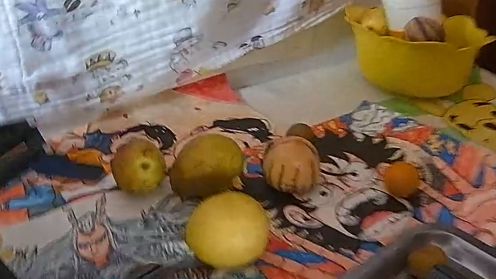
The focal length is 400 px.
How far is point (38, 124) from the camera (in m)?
0.39
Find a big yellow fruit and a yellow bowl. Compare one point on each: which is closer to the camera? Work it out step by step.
Big yellow fruit: at (227, 228), depth: about 27.6 cm
Yellow bowl: at (406, 68), depth: about 49.6 cm
Depths: 27.6 < 49.6
Answer: big yellow fruit
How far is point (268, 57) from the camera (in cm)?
56.7
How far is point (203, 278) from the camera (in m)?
0.28
